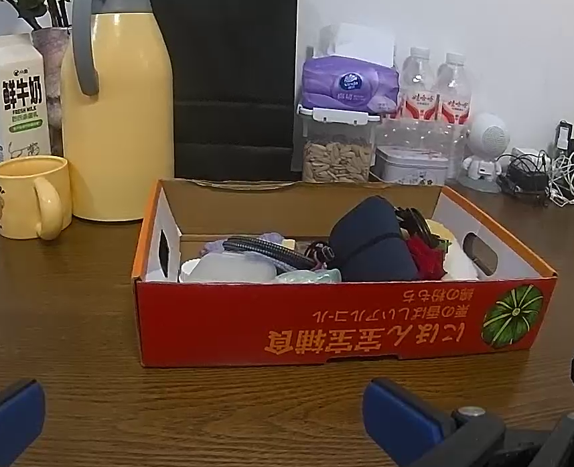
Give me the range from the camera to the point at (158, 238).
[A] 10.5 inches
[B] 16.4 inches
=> B
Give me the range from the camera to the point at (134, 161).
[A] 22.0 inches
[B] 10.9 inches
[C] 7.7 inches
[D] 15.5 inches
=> A
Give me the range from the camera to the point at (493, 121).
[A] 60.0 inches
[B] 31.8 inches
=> B
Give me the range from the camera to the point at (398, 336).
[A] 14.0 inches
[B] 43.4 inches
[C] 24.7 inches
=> A
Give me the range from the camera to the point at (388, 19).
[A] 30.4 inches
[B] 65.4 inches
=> A
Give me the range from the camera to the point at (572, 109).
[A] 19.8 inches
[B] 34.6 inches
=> B
